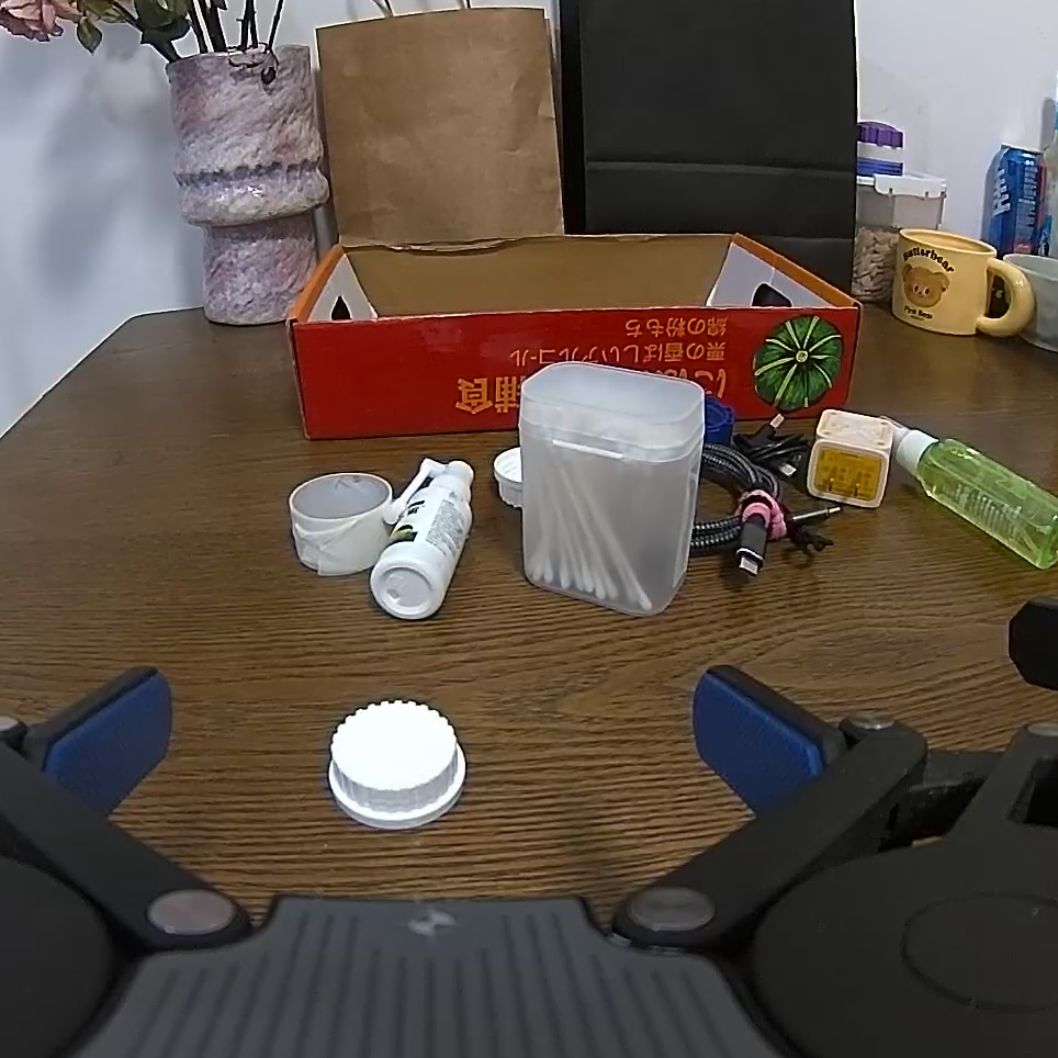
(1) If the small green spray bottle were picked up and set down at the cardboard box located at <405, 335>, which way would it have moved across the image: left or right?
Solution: left
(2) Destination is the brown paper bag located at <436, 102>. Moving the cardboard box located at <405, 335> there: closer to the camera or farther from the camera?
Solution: farther
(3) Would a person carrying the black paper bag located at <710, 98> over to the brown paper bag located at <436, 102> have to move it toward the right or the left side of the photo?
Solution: left
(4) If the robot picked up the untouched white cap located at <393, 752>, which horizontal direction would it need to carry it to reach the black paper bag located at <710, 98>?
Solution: right
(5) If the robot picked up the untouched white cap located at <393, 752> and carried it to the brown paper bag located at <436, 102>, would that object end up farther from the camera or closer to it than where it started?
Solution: farther
